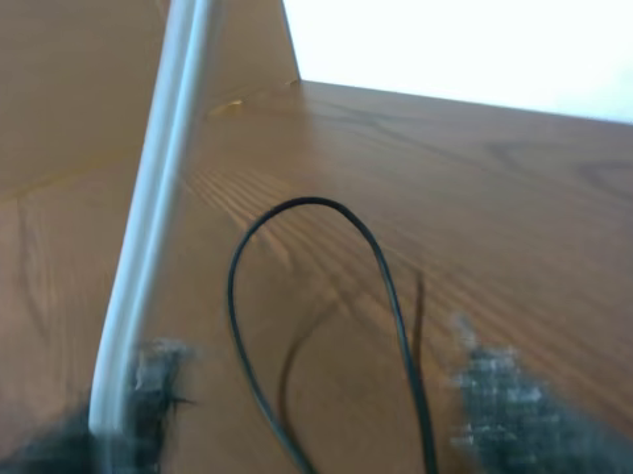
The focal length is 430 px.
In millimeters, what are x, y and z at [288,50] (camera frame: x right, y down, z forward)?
(-55, -363, 827)

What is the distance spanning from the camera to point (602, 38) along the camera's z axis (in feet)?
1.315

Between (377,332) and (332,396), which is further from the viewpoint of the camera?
(377,332)

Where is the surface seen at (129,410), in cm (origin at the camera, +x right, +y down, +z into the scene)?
(-3.4, 3.1, 7.6)

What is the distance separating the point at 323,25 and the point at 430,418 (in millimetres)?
686

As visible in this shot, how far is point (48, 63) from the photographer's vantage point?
61.8 cm

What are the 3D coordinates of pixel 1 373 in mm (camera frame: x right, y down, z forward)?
(-236, 102, 314)

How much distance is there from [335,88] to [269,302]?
21.09 inches

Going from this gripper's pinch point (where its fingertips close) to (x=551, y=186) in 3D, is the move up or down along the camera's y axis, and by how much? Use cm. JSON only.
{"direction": "up", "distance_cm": 7.6}

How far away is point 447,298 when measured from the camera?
27.8cm

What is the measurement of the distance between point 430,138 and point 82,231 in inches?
16.35

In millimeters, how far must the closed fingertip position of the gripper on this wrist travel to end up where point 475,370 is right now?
164

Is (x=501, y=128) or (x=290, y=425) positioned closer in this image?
(x=290, y=425)

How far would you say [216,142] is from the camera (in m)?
0.648

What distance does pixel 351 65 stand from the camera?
2.344 feet

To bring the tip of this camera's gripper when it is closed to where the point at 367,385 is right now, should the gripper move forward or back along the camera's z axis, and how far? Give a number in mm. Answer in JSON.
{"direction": "forward", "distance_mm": 142}

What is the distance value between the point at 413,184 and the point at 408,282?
0.140 metres

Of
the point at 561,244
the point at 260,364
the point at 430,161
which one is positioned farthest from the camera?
the point at 430,161

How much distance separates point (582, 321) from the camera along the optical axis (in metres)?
0.240

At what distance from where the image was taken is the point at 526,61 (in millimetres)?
469

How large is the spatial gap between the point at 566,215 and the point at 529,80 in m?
0.228

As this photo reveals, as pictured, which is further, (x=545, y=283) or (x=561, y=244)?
(x=561, y=244)

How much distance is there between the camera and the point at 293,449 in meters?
0.214

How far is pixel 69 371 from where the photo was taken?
0.299 meters

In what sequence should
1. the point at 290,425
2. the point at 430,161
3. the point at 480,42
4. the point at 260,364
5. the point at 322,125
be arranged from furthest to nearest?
the point at 322,125 → the point at 480,42 → the point at 430,161 → the point at 260,364 → the point at 290,425

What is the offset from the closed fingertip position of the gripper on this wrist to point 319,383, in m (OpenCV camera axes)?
(0.004, 0.050, 0.149)

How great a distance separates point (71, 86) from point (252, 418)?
62.9 cm
